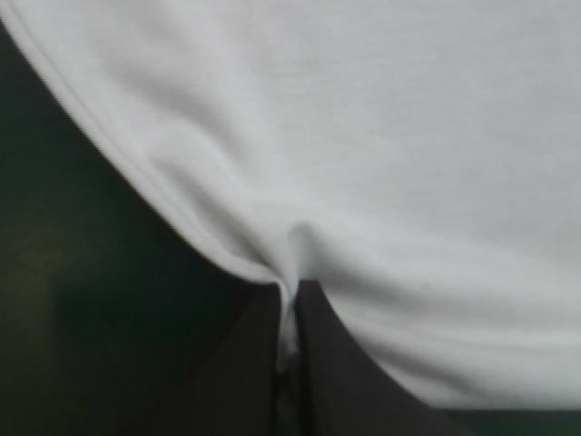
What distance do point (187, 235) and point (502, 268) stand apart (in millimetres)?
95

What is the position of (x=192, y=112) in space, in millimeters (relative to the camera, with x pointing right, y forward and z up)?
(-26, 122, 23)

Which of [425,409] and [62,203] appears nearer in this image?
[425,409]

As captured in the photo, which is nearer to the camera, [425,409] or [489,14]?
[425,409]

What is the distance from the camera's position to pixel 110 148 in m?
0.118

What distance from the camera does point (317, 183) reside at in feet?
0.425

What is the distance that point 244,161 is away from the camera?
4.89 inches

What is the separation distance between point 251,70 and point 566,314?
4.73 inches

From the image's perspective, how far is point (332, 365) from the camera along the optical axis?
7.7 cm

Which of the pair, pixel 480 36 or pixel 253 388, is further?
pixel 480 36

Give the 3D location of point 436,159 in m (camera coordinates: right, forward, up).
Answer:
(0.045, 0.135, 0.011)

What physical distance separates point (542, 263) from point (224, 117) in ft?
0.351

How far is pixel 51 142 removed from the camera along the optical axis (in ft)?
0.385

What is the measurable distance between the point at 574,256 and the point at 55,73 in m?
0.160

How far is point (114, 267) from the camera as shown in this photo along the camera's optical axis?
121 millimetres

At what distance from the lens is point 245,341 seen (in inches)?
3.37

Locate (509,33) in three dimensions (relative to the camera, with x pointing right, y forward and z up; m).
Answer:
(0.067, 0.137, 0.049)

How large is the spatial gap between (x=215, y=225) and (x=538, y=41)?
0.112m

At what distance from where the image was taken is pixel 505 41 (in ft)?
0.450

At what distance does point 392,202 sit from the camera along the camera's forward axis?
5.26 inches

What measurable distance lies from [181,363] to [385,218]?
0.072m
